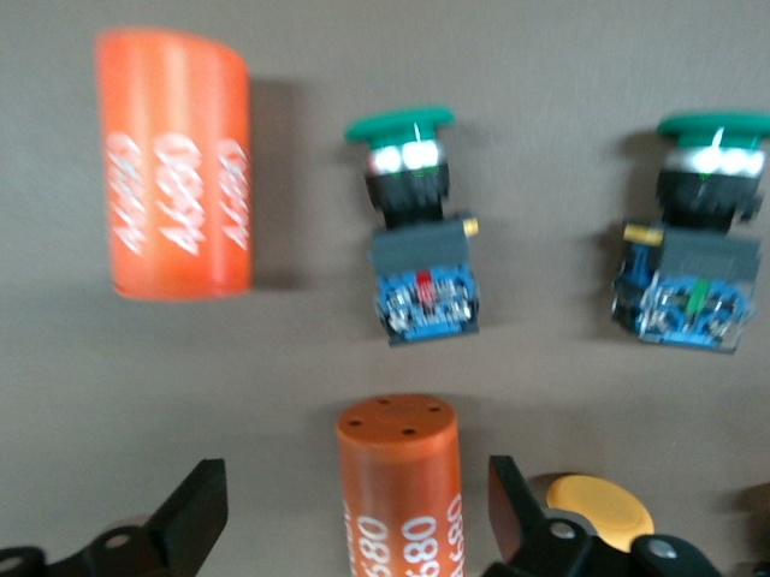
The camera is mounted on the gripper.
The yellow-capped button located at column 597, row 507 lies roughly 3.7in from the fingertips.
